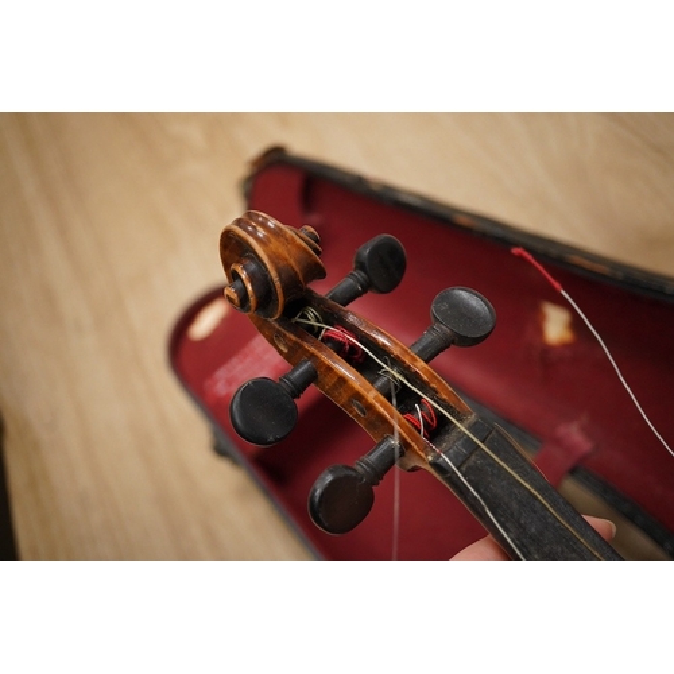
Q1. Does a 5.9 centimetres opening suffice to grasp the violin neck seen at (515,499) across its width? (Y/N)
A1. Y

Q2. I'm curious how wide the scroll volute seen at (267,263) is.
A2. 4 centimetres

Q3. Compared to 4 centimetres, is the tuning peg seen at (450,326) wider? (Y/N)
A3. N

